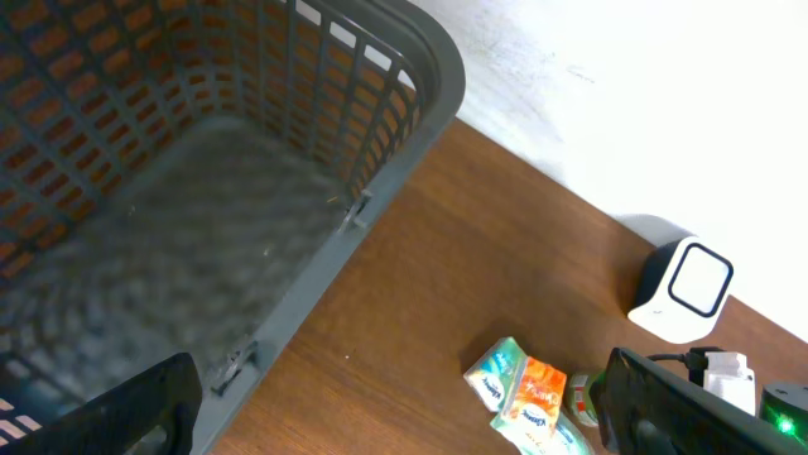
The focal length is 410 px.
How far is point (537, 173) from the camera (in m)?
0.640
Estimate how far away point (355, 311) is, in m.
0.494
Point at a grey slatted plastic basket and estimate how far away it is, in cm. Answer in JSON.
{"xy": [222, 125], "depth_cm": 50.2}
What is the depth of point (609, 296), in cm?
58.6
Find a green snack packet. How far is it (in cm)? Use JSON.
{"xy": [489, 377], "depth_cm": 47.2}
